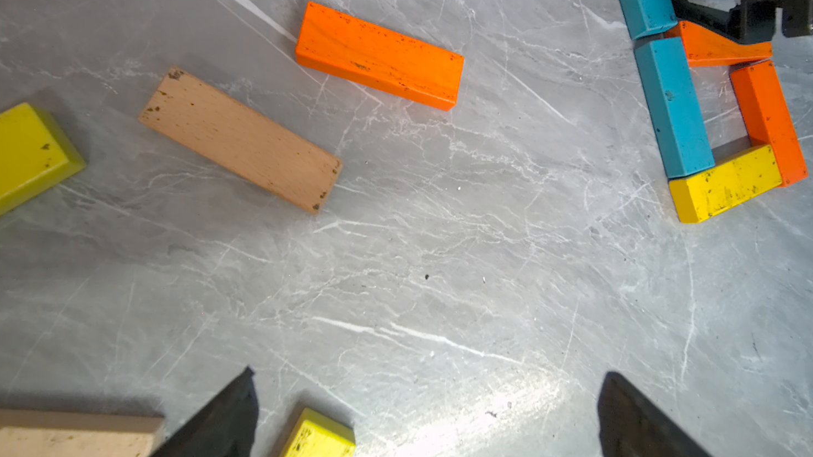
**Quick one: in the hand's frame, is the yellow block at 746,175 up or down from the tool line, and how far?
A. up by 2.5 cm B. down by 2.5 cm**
B

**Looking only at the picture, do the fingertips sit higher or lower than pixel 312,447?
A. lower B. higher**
B

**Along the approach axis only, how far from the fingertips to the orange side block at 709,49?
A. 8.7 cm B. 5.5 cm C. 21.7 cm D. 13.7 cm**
C

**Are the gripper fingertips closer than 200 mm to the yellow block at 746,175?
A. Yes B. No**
B

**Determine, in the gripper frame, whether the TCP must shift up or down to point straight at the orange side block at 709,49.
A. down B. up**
B

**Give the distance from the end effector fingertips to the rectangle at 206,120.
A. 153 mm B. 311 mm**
A

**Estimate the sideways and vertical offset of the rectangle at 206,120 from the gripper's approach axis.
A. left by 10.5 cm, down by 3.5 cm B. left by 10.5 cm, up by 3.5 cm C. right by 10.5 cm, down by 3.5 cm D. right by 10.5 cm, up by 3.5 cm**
B

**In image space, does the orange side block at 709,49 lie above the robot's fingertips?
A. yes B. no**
A

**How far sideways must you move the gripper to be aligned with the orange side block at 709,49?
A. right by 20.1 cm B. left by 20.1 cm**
A

